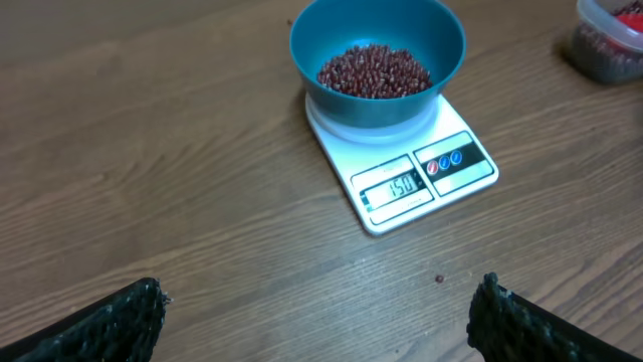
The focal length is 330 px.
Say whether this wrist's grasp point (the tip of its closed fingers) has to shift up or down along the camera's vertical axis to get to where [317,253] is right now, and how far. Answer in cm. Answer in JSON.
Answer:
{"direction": "down", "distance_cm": 3.5}

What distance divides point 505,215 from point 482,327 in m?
0.268

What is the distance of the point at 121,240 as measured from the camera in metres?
0.330

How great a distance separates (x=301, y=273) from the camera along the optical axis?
0.306m

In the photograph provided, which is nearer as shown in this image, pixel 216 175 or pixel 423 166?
pixel 423 166

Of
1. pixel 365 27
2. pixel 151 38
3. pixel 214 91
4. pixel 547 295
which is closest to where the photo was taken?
pixel 547 295

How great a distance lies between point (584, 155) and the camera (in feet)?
1.165

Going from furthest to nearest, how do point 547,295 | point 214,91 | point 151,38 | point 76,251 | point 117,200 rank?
point 151,38, point 214,91, point 117,200, point 76,251, point 547,295

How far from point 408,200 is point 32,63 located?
567 millimetres

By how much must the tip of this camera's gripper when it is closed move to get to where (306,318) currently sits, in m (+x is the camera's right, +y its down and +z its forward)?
(-0.013, 0.086, 0.191)

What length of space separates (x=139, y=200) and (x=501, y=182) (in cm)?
38.9

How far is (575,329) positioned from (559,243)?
0.299 metres

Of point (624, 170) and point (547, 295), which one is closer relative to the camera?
point (547, 295)

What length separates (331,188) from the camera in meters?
0.348

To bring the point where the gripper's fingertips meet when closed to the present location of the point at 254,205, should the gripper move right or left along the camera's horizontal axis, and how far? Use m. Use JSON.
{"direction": "left", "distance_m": 0.070}

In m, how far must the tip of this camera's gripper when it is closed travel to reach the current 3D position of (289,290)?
0.216

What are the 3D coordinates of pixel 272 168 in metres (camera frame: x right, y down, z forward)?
(-0.055, -0.015, 0.364)

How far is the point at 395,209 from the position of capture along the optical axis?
315 millimetres

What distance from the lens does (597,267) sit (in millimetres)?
296

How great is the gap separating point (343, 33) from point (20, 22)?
0.542 meters

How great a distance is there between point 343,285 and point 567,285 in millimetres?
201

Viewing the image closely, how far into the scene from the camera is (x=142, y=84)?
0.441 meters

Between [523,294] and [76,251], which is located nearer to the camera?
[523,294]

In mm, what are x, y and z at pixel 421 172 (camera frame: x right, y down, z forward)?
(101, -10, 333)

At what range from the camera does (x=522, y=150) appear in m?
0.362

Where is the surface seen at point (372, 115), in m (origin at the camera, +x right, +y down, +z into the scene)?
(0.045, -0.060, 0.294)

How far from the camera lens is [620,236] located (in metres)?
0.309
